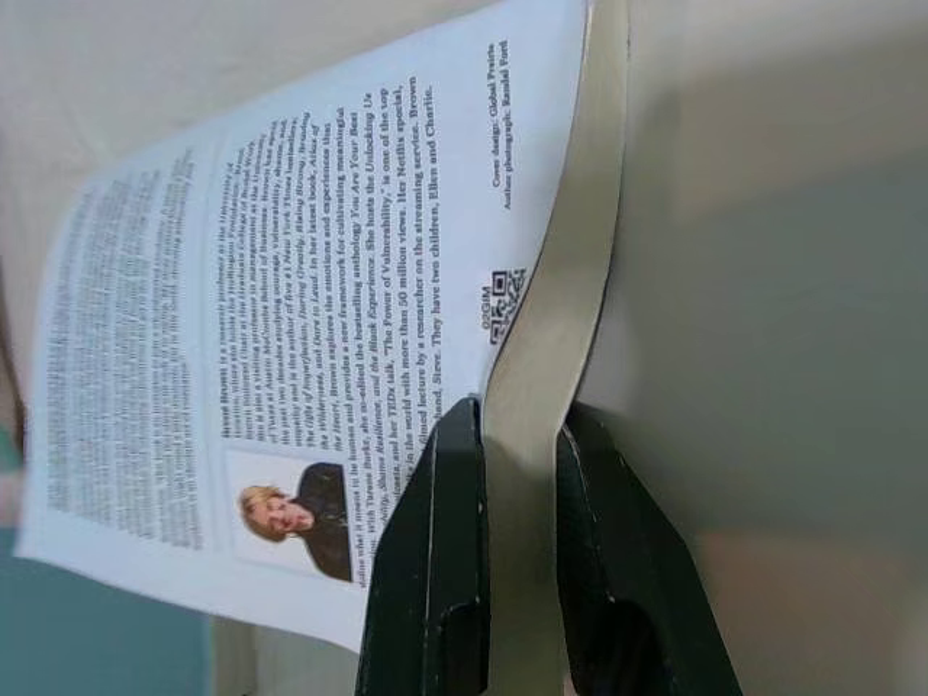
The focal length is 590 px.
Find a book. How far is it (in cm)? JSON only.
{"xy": [306, 290], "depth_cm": 11.5}
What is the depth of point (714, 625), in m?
0.063
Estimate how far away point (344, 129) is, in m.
0.116
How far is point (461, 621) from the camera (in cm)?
6.5
